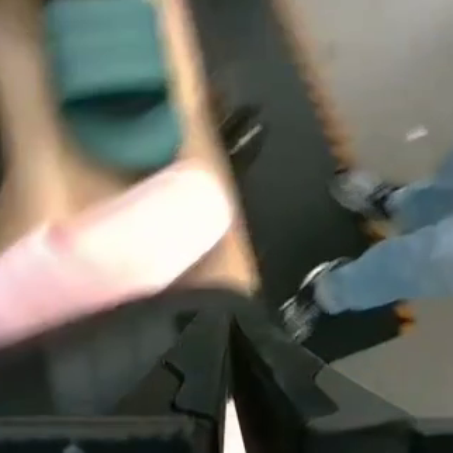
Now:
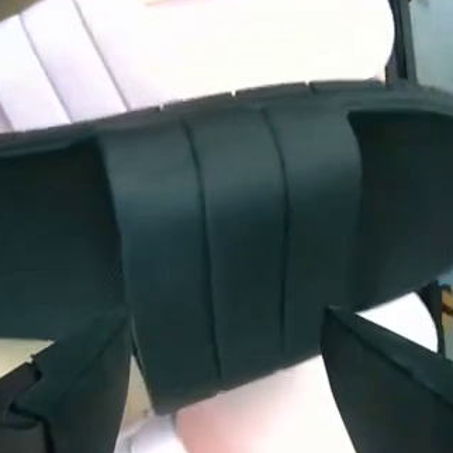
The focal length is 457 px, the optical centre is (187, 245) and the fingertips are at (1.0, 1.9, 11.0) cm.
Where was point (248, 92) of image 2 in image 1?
[123, 307]
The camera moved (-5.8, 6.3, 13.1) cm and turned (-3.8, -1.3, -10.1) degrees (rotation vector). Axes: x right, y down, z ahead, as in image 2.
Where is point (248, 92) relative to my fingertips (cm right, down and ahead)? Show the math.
Same point in image 1: (123, 307)
Lens distortion: small
With the camera's turn undone = (123, 307) rotated by (3.8, 1.3, 10.1) degrees = (127, 265)
Disparity in y = 265 − 92 = 173 px
Pixels from centre = 265 − 245 = 20 px
Depth = (focal length × move down − pixels from centre × move ahead) ÷ disparity = (457 × 6.3 − 20 × 13.1) ÷ 173 = (2879.1 − 262) ÷ 173 = 2617.1 ÷ 173 = 15.1 cm
Right of the camera = (x − centre x) × depth ÷ focal length = (248 − 187) × 15.1 ÷ 457 = 2.0 cm
Down from the camera = (y − centre y) × depth ÷ focal length = (92 − 245) × 15.1 ÷ 457 = -5.1 cm
Offset = (right, down, depth) − fingertips = (2.0, -5.1, 15.1) − (1.0, 1.9, 11.0) = (1.0, -7.0, 4.1) cm
If I closed now, would that point be between the fingertips? no
